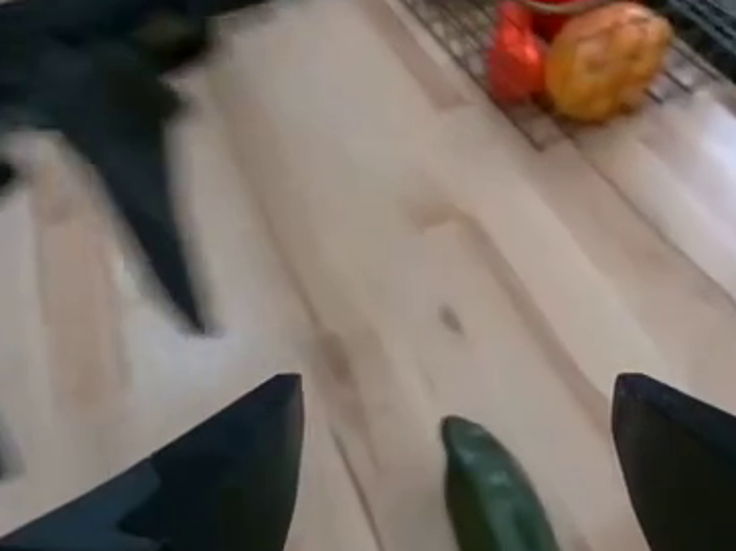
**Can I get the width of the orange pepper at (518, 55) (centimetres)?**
about 3.8 centimetres

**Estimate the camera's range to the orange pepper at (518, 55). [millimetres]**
about 448 millimetres

